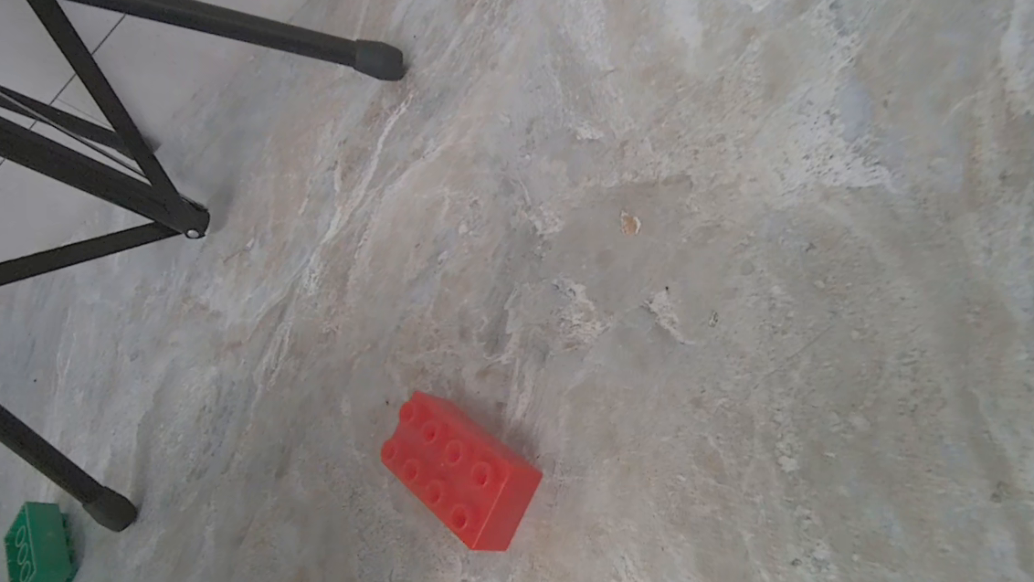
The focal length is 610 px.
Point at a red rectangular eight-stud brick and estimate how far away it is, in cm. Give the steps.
Location: (463, 473)
Edge pixels: (397, 426), (519, 521)
Size in the image = √((519 − 397)² + (521 − 426)²) = 155 px
True size ≈ 6.3 cm
Distance = focal length × true size ÷ size in the image = 610 × 6.3 ÷ 155 = 24.8 cm
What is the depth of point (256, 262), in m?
0.39
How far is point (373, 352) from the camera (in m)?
0.31
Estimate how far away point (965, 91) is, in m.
0.19
